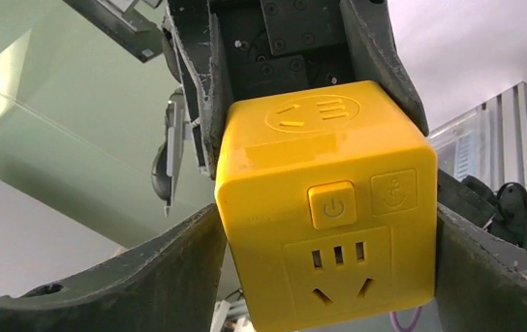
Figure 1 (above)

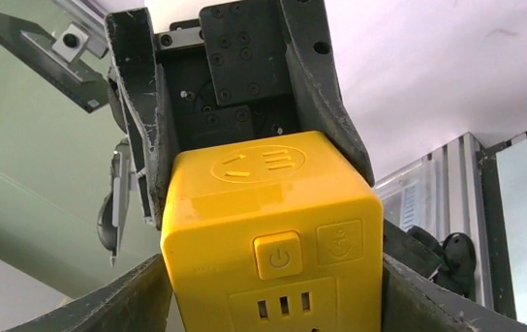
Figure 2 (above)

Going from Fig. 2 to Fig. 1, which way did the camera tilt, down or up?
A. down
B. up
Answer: A
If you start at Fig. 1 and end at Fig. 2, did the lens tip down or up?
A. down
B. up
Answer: B
